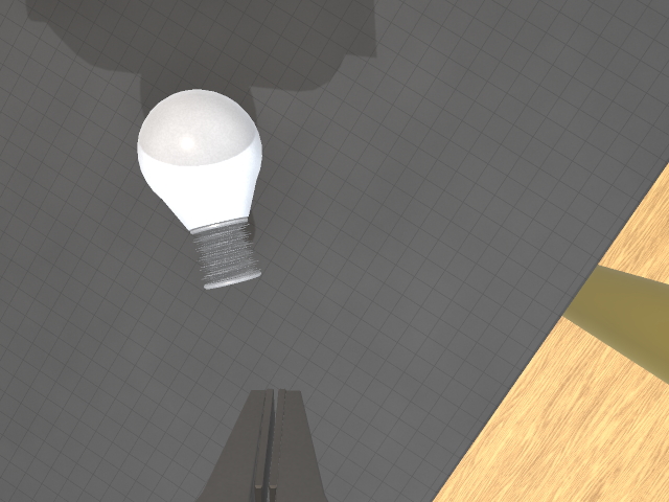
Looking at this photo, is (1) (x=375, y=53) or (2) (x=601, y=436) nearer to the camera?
(1) (x=375, y=53)

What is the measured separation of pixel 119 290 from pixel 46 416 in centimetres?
7.7

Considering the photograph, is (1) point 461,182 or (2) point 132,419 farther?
(2) point 132,419

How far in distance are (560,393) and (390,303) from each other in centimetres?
81.1

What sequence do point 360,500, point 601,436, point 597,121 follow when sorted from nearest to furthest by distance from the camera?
point 597,121, point 360,500, point 601,436

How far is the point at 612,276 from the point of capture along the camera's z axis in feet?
2.22

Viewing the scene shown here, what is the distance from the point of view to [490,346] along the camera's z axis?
261 millimetres

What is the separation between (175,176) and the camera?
0.22 m

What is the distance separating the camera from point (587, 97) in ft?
0.81

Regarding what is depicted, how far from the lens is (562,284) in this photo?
0.838 ft

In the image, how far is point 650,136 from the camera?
247mm

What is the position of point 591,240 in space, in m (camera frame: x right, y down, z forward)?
(0.114, -0.005, 0.253)

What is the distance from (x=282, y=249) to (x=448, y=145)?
9.0 cm

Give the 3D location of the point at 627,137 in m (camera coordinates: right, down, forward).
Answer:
(0.128, -0.050, 0.248)

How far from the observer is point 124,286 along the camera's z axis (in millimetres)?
278

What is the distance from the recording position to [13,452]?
0.29 meters

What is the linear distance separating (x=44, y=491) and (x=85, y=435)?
3.8 cm

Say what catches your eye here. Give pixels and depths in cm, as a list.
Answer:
- bulb (205,175): 22.1 cm
